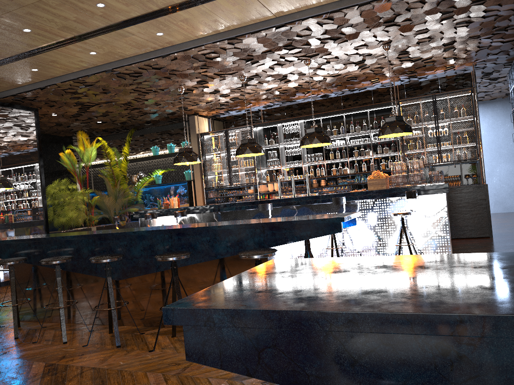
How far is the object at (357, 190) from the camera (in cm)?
753.1
